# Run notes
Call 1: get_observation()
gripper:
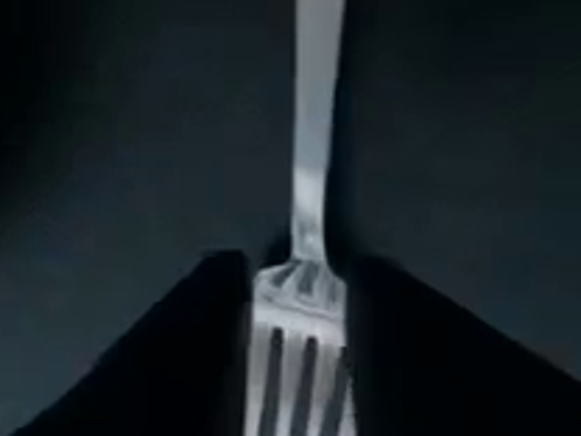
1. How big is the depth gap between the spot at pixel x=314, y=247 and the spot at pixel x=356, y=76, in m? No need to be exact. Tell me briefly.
0.02 m, approximately.
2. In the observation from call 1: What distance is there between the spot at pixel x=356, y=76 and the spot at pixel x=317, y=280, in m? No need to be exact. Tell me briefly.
It comes to 0.04 m.
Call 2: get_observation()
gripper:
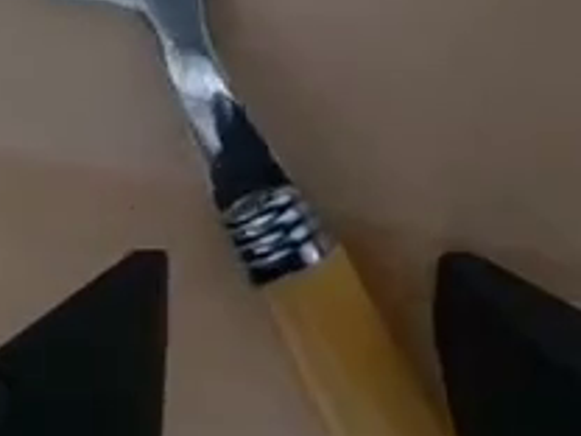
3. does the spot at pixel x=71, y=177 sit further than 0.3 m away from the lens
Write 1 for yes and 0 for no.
0
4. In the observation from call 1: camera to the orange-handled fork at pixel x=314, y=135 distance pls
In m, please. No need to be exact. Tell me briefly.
That's 0.13 m.
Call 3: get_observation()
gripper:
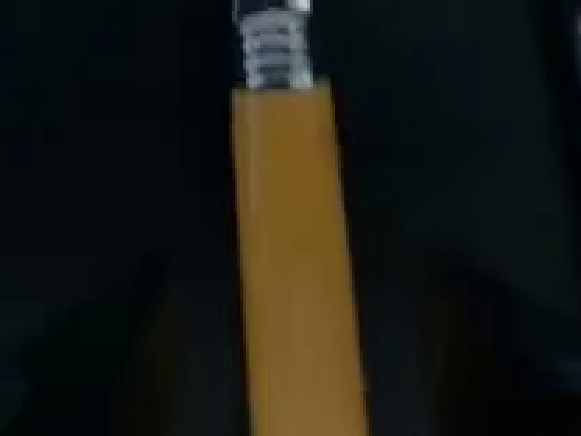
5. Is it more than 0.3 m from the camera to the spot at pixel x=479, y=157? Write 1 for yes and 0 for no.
0
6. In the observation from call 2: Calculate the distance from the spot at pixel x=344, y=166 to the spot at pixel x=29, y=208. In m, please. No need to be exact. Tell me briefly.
Best guess: 0.05 m.
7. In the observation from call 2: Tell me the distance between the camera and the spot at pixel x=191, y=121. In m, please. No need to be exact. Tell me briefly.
0.12 m or so.
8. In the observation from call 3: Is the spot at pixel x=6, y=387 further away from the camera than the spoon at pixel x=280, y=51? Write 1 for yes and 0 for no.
0
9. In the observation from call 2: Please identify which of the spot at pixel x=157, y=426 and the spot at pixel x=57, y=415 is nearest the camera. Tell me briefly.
Pretty sure it's the spot at pixel x=57, y=415.
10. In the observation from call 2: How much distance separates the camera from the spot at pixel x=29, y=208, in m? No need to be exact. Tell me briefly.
I'd say 0.14 m.
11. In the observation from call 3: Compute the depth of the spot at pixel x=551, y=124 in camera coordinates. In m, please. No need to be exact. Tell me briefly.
Around 0.13 m.
